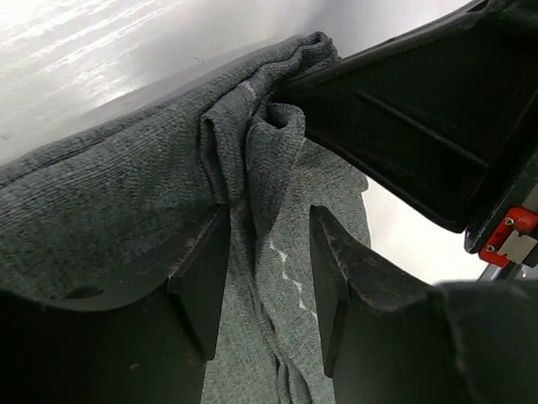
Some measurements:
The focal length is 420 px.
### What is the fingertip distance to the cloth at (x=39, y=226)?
About 7.1 centimeters

